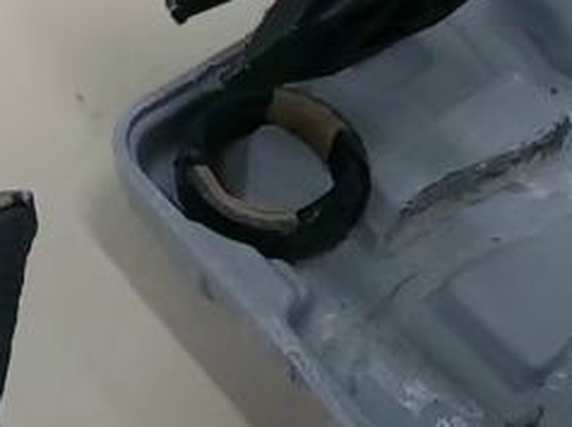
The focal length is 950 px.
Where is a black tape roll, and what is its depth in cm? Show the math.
Position in the image: (292, 236)
Endpoints: (187, 129), (361, 210)
Apparent size = √((361 − 187)² + (210 − 129)²) = 192 px
Real size ≈ 4.3 cm
Depth = focal length × real size ÷ apparent size = 950 × 4.3 ÷ 192 = 21.3 cm
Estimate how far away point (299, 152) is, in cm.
21.8
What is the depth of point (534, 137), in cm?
21.6
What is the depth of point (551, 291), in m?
0.198
